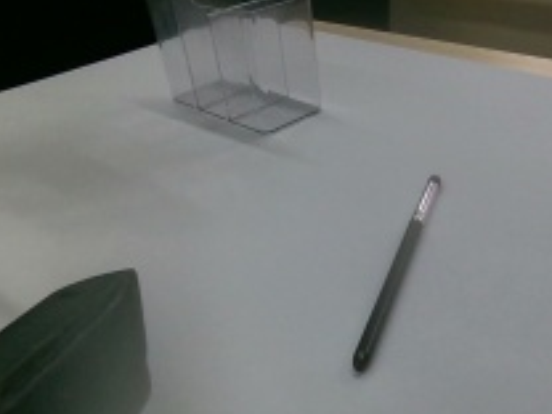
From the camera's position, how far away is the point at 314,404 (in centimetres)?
21.2

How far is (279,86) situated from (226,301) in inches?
7.82

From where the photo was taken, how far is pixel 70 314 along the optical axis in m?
0.078

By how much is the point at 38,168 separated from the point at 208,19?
157mm

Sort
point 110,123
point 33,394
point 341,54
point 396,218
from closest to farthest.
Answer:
1. point 33,394
2. point 396,218
3. point 110,123
4. point 341,54

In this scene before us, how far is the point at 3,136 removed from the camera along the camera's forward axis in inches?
19.56

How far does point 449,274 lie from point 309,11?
9.13 inches

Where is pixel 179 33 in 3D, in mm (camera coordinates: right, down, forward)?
(-68, -127, 453)

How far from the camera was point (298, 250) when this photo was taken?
0.300 meters

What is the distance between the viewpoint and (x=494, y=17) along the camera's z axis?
1.577 metres

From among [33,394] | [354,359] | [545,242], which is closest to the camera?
[33,394]

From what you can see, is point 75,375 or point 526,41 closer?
point 75,375

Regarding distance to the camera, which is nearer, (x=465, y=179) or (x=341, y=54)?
(x=465, y=179)

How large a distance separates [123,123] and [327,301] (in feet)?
0.937

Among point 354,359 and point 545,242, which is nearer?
point 354,359

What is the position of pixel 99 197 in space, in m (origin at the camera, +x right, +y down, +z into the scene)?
(-0.107, -0.005, 0.382)

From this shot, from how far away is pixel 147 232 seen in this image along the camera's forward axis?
338mm

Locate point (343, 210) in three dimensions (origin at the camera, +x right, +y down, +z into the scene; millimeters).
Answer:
(39, 2, 324)

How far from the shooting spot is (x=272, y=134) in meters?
0.430

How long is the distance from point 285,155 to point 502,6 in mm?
1406

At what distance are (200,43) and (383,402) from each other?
1.015 feet

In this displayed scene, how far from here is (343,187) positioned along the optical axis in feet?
1.140

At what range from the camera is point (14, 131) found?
502 mm
